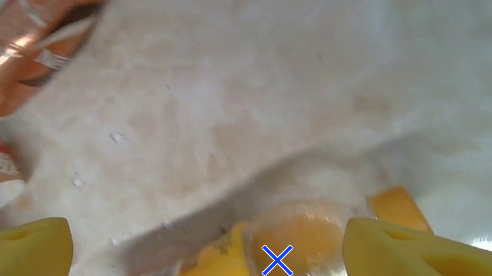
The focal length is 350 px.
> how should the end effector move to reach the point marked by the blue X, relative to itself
right by 35 mm / down by 74 mm / forward by 54 mm
